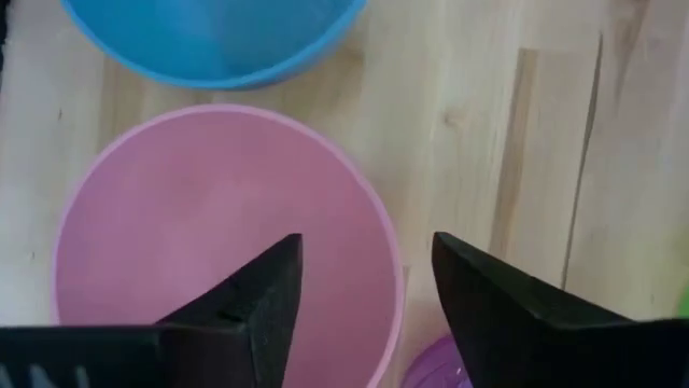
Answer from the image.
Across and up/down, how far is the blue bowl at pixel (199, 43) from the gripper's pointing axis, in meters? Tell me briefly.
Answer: You'd move 0.094 m left and 0.067 m up.
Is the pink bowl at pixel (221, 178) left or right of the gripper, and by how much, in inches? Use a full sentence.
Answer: The left-right offset of the pink bowl at pixel (221, 178) with respect to the end effector is 3.2 in left.
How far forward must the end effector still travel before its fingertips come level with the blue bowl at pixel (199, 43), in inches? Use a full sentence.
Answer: The approach depth from the fingertips to the blue bowl at pixel (199, 43) is about 4.9 in.
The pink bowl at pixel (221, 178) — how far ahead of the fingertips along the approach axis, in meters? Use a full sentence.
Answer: The gripper's remaining advance to be level with the pink bowl at pixel (221, 178) is 0.096 m.
